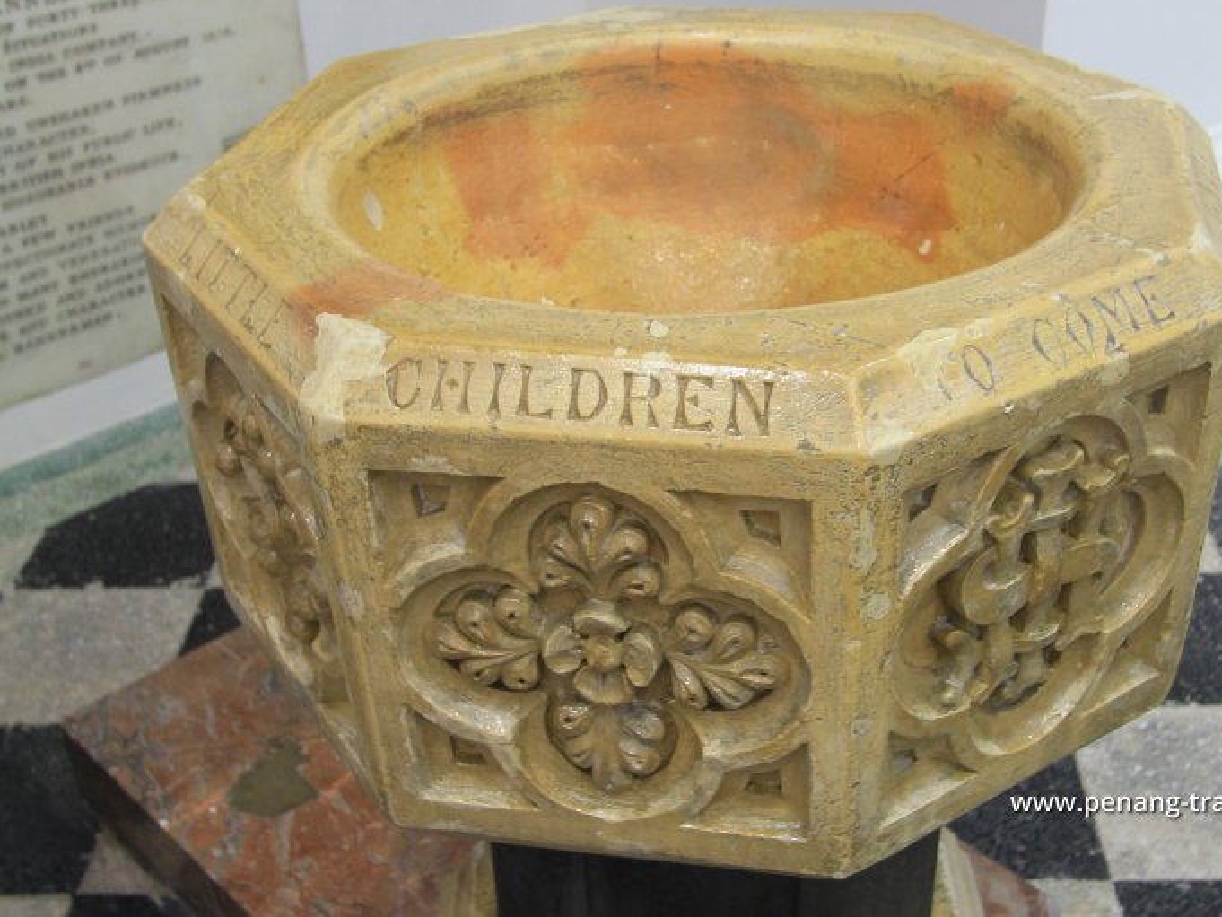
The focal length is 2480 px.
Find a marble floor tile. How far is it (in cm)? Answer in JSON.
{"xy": [1210, 774], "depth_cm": 215.3}
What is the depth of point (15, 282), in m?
2.560
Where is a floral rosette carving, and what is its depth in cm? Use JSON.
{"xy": [607, 643], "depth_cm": 143.2}
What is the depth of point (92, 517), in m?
2.569
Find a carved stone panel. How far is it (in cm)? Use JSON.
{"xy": [1041, 585], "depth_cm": 148.8}
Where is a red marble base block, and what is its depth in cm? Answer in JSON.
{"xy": [246, 797], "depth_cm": 197.5}
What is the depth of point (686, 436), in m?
1.350
